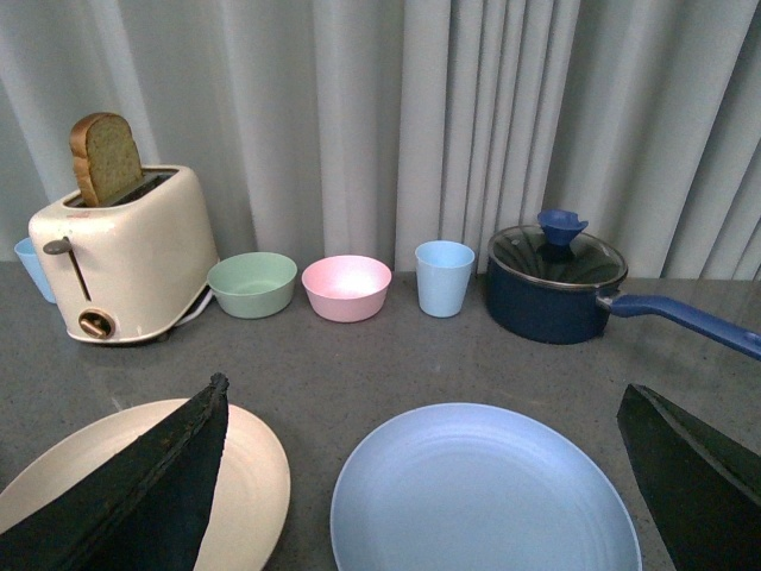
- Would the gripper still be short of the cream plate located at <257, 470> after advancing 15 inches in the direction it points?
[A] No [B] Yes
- [A]
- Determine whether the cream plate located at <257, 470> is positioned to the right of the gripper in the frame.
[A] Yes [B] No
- [B]
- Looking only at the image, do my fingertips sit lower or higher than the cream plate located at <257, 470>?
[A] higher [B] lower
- [A]
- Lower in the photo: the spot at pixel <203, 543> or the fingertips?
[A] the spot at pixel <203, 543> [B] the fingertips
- [A]
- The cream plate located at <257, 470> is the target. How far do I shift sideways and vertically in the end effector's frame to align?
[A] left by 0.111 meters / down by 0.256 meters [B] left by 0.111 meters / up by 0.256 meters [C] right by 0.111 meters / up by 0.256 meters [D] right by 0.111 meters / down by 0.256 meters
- [A]
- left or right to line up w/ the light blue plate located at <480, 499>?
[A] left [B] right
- [B]
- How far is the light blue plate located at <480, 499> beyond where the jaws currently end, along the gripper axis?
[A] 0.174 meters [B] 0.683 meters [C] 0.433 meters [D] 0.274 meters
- [A]
